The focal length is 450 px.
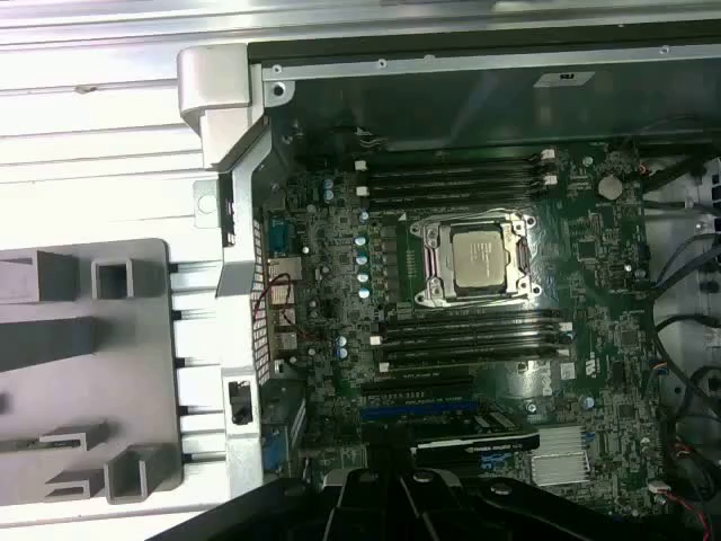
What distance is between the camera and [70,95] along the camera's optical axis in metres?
0.378

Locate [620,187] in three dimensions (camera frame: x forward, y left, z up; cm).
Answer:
(35.8, -21.2, 7.2)

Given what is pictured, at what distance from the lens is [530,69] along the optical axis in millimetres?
217

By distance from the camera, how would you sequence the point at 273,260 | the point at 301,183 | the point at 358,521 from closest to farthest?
the point at 358,521 < the point at 273,260 < the point at 301,183

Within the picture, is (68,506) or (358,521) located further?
(68,506)

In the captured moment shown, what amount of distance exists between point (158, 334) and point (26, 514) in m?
0.184

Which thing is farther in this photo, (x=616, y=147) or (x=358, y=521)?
(x=616, y=147)

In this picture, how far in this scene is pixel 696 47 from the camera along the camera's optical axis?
0.706 feet

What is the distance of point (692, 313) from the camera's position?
1.192 feet

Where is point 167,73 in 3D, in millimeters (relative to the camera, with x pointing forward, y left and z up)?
(379, 164, 174)

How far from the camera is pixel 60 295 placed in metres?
0.347

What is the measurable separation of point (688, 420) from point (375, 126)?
1.121 feet

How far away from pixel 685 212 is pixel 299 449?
36.4 cm

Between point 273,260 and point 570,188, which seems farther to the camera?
point 570,188

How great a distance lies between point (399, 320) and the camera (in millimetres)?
355

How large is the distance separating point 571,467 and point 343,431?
0.181 metres

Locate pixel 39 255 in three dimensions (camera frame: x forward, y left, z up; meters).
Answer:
(0.328, 0.237, 0.016)

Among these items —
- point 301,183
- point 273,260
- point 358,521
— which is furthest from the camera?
point 301,183

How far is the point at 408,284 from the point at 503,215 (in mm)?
94

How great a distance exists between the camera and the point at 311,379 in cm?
35.4

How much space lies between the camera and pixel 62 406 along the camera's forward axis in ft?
1.180

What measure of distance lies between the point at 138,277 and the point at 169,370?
82mm

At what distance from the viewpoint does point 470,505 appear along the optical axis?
0.107m
